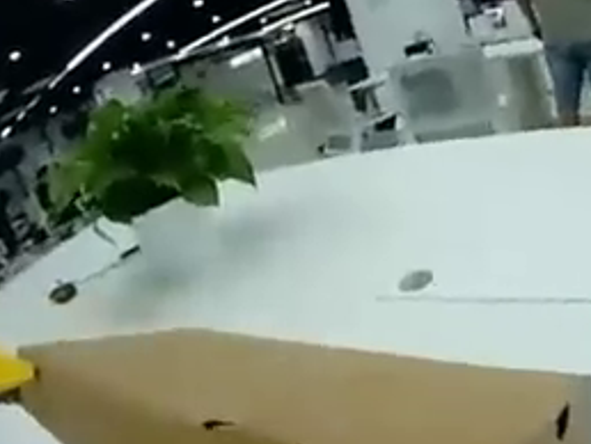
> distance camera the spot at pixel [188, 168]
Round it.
Looking through the camera, the spot at pixel [188, 168] is about 0.75 meters away.
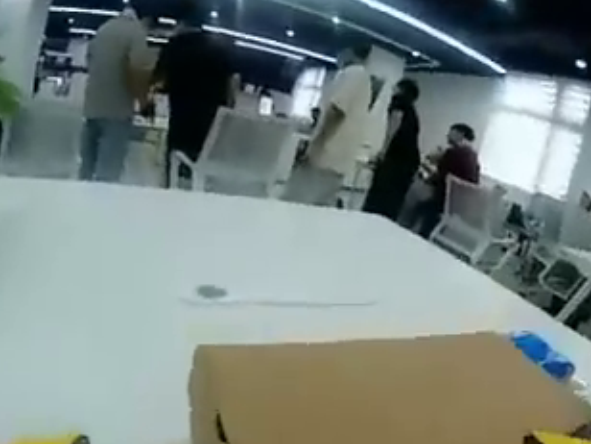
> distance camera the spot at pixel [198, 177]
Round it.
Looking through the camera, the spot at pixel [198, 177] is about 2.04 meters away.
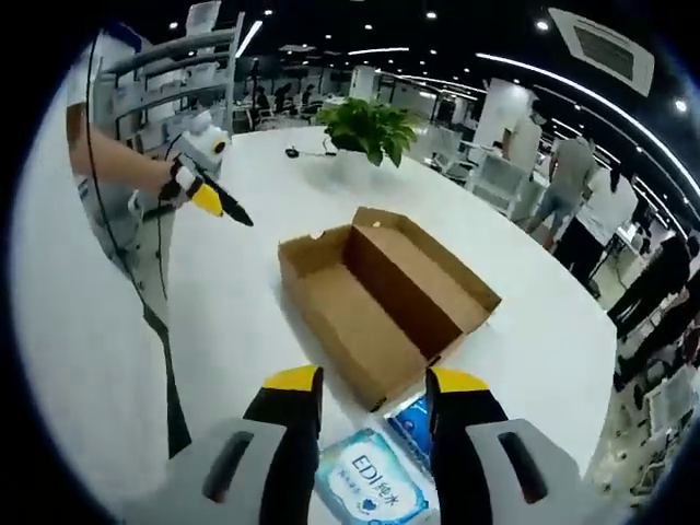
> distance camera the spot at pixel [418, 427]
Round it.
Looking through the camera, the spot at pixel [418, 427] is about 0.22 meters away.
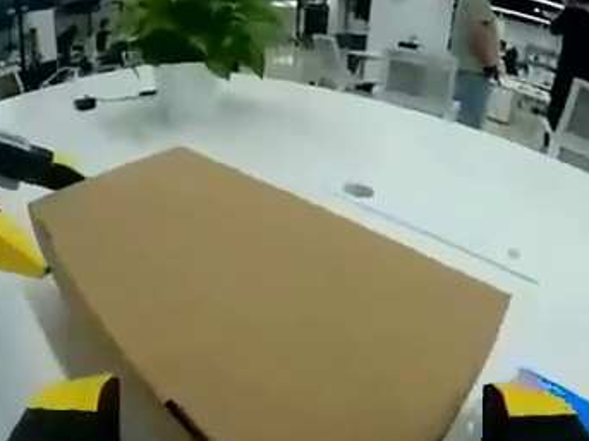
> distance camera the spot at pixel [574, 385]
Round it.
Looking through the camera, the spot at pixel [574, 385] is about 0.20 meters away.
